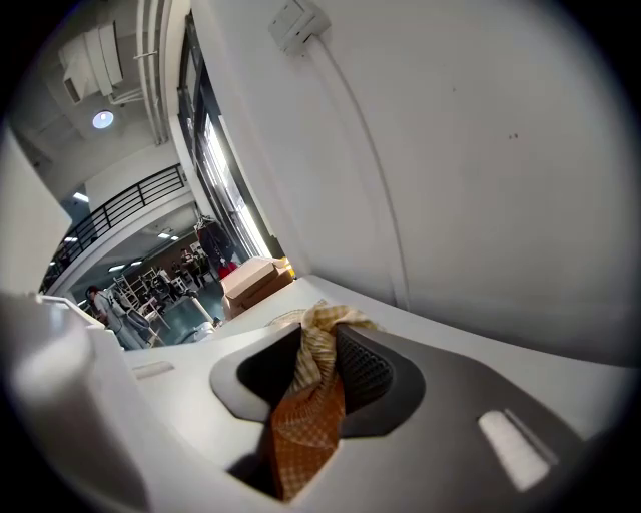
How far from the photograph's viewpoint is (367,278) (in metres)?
0.30

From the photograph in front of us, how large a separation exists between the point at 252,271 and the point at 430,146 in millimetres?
565

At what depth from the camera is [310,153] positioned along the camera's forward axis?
0.24 meters

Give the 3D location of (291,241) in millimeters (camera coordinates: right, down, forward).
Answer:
(-82, -30, 441)

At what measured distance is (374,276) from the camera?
0.29m

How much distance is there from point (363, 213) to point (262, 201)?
0.32 meters

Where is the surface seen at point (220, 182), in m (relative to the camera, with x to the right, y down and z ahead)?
(-1.351, -0.948, 1.744)

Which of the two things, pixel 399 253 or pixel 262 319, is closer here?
pixel 399 253

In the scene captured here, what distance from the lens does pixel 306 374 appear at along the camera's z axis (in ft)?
0.28

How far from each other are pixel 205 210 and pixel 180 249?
1.34 m

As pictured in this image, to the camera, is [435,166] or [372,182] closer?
[435,166]

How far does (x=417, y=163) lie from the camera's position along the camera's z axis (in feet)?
0.48

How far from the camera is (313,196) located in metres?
0.29

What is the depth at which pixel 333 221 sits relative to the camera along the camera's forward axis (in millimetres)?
295

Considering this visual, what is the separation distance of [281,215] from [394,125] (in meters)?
0.34

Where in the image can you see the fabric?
(317, 365)

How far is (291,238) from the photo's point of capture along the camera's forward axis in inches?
17.12

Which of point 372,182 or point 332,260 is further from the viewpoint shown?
point 332,260
